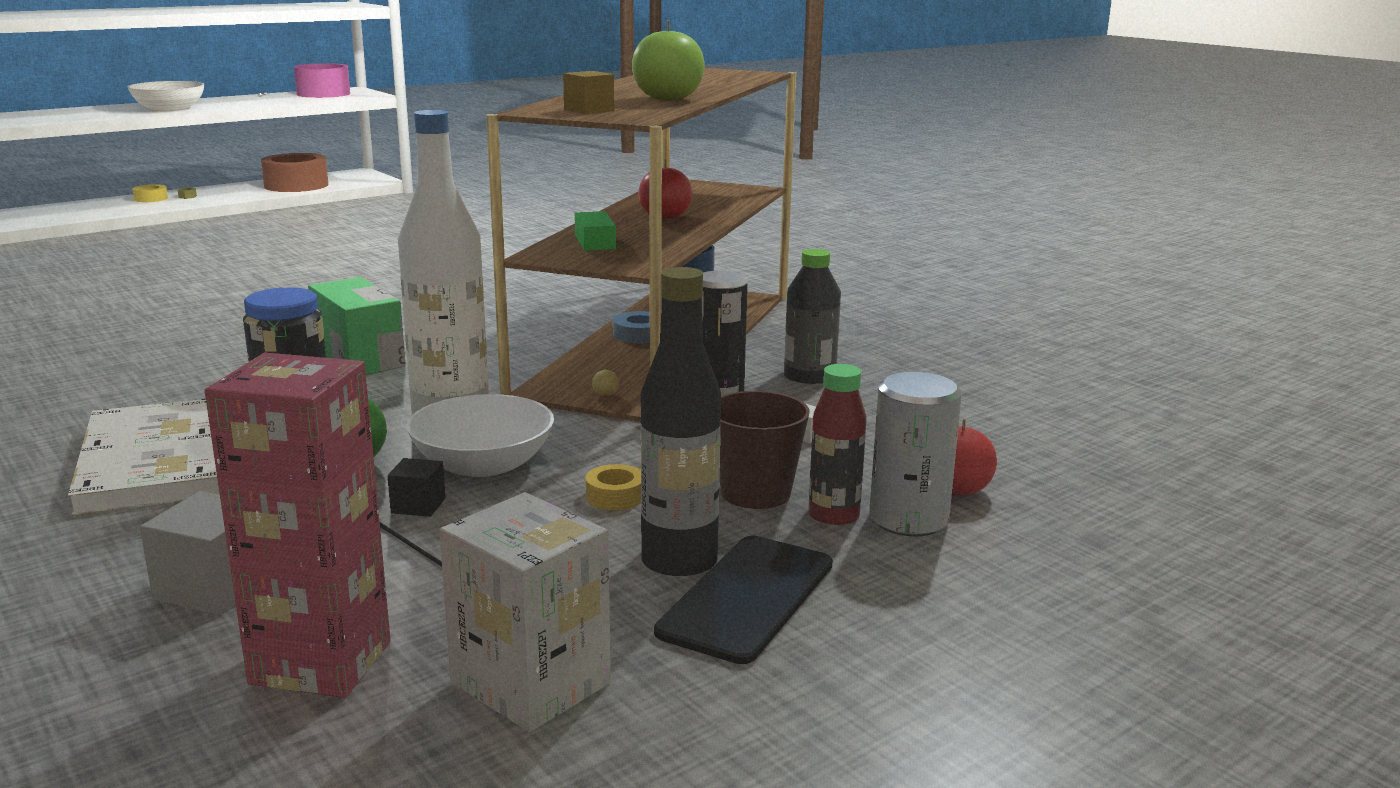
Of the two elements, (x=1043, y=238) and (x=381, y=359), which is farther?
(x=1043, y=238)

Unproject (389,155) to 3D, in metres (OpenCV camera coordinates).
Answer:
(-0.645, -0.495, 2.506)

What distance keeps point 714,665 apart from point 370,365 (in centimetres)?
65.7

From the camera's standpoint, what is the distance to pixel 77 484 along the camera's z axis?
3.315 feet

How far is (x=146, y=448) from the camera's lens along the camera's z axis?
42.52 inches

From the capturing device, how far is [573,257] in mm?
1212

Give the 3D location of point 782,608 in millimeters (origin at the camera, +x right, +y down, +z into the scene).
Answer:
(59, 154, 864)

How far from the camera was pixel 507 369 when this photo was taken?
123.0 centimetres

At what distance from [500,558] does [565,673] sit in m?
0.093

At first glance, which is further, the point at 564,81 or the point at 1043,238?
the point at 1043,238

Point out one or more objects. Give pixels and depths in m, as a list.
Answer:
- bottle (680, 437): 0.878 m
- block (416, 487): 0.997 m

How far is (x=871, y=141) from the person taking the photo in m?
2.749

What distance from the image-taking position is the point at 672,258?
1214 mm

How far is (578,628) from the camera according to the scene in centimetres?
75.1

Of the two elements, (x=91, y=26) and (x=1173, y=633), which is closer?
(x=1173, y=633)

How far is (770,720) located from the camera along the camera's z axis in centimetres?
75.6

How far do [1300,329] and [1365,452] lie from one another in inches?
15.48

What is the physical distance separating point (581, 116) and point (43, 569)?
0.596 meters
